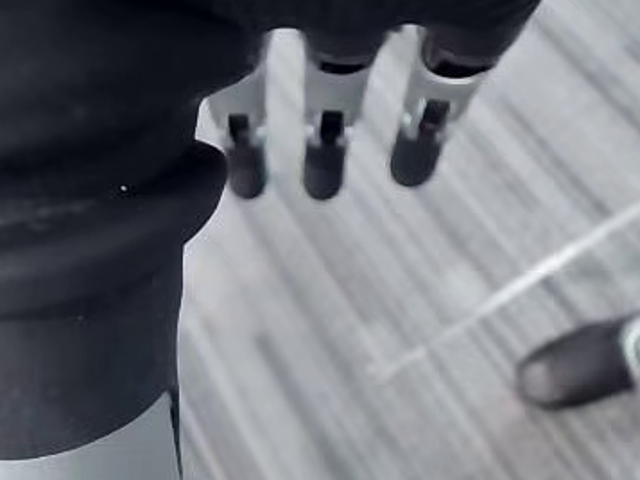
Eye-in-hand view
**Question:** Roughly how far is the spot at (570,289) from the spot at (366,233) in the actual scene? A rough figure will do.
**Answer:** roughly 23 cm

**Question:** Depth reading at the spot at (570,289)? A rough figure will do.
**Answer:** roughly 55 cm

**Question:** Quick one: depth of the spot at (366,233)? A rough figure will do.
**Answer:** roughly 64 cm

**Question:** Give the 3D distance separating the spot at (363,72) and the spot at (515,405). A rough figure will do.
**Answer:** roughly 51 cm

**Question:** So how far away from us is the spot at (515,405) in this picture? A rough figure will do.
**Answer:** roughly 55 cm

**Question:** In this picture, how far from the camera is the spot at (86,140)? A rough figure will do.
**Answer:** roughly 5 cm

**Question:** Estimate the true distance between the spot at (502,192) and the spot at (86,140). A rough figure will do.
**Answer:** roughly 59 cm

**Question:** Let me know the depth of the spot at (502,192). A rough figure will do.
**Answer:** roughly 59 cm

